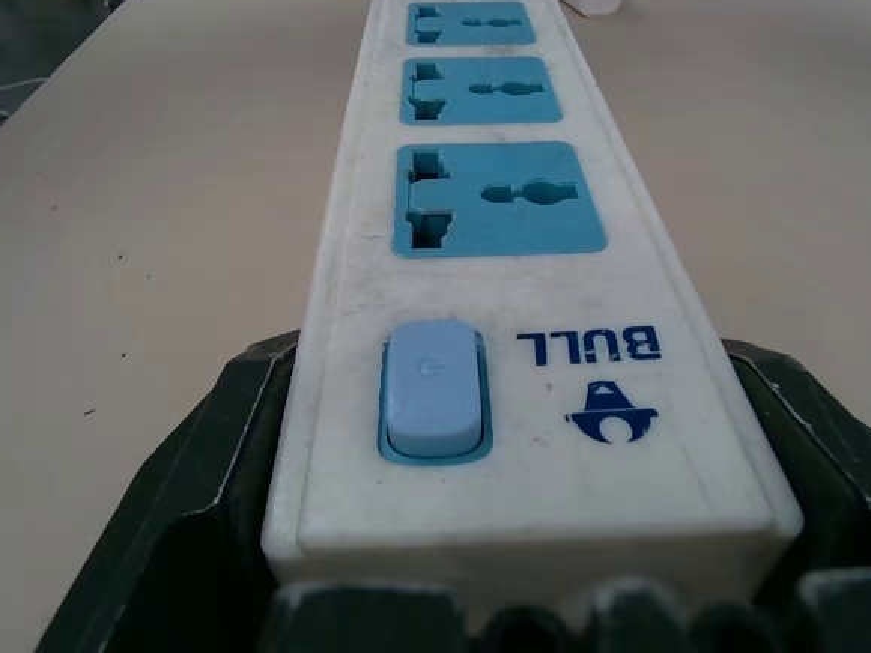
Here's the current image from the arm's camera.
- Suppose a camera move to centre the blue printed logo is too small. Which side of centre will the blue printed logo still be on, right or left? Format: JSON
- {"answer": "right"}
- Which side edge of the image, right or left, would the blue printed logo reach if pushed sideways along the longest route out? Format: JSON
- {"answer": "left"}
